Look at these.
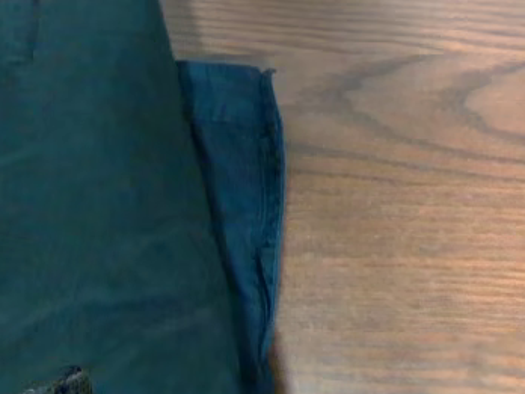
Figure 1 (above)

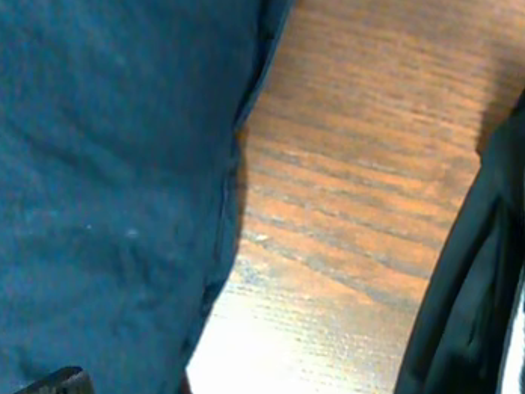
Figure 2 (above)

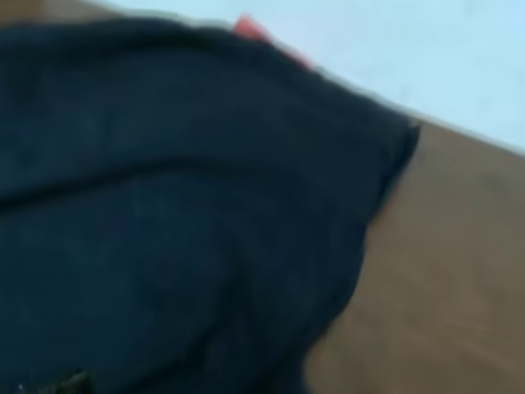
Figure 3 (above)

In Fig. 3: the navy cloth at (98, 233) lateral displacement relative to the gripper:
Left: 4.2 inches.
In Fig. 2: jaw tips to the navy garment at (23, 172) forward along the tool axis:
3.5 inches.
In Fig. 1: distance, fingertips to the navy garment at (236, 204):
7.8 inches.
